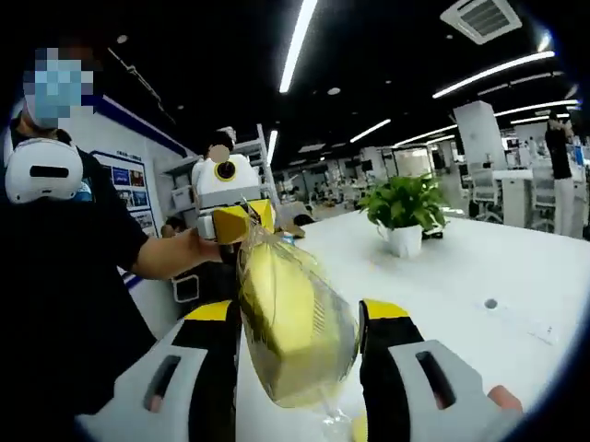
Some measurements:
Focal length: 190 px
Operator: Looking at this photo, what's the depth of pixel (x=191, y=152)? Give it in m.
Robot: 3.48 m
Operator: How far does pixel (x=422, y=253) sit from pixel (x=151, y=216)? Give it in m.
Robot: 2.44 m
Operator: What is the distance between the camera and pixel (x=192, y=223)? Give it in m.
Robot: 2.33 m
